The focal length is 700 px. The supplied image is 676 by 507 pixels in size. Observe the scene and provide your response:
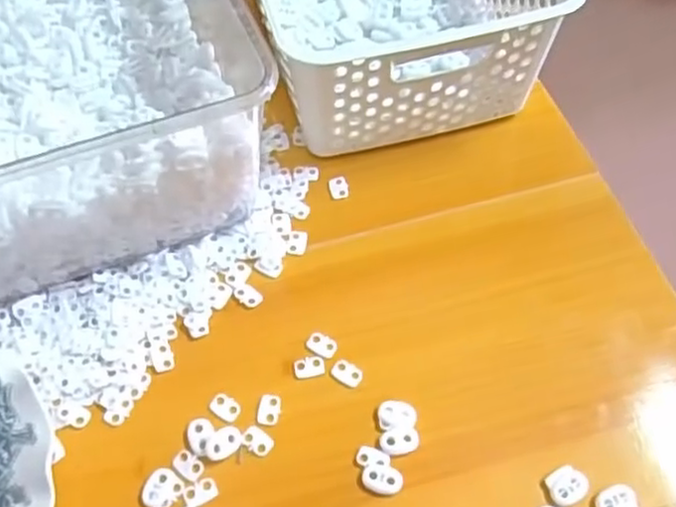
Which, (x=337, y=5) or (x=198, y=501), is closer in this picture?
(x=198, y=501)

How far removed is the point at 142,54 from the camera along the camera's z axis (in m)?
0.52

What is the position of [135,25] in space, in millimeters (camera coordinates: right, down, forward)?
(-154, -174, 530)

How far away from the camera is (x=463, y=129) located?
556mm

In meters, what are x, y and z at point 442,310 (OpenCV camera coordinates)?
(0.070, 0.038, 0.469)

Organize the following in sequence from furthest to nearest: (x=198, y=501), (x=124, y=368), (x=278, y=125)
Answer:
(x=278, y=125) > (x=124, y=368) > (x=198, y=501)

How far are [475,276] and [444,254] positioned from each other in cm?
2.6

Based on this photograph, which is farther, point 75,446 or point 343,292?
point 343,292

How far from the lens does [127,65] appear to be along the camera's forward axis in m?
0.52

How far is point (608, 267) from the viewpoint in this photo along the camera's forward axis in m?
0.47

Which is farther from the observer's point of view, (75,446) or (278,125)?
(278,125)

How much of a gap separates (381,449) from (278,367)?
82mm

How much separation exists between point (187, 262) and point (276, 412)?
0.12 meters

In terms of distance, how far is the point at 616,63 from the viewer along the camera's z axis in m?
1.59

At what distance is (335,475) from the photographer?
15.93 inches

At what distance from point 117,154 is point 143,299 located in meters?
0.10

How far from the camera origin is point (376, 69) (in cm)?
45.3

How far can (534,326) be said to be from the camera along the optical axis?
1.521 ft

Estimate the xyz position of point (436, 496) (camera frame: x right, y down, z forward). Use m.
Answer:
(0.055, 0.137, 0.396)

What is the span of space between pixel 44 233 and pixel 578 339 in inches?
13.35

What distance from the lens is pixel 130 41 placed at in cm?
52.4

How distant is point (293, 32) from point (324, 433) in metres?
0.31

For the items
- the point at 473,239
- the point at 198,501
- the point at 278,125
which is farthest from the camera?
the point at 278,125
